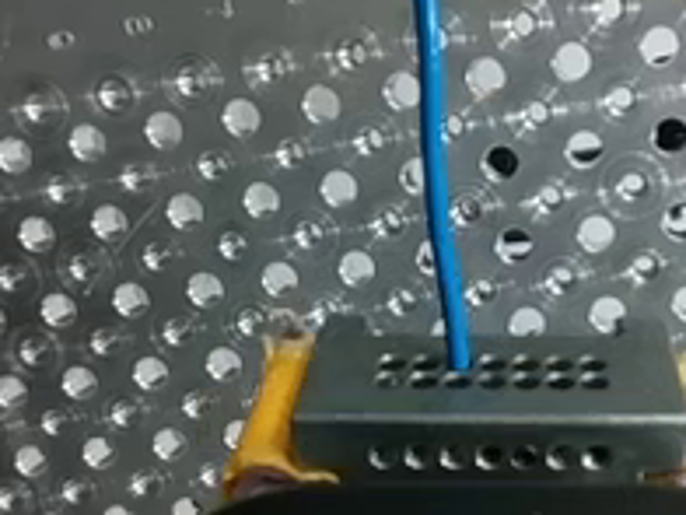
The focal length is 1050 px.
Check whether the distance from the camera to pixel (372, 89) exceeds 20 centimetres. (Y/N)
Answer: Y
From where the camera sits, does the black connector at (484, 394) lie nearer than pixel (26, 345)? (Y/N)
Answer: Y
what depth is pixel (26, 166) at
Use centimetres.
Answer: It's roughly 28.1 centimetres from the lens.
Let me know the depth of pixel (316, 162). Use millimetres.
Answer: Close to 260 millimetres.
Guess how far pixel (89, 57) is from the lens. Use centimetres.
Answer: 26.9 centimetres.
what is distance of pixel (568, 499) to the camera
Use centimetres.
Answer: Pixel (568, 499) sits about 8.3 centimetres away.
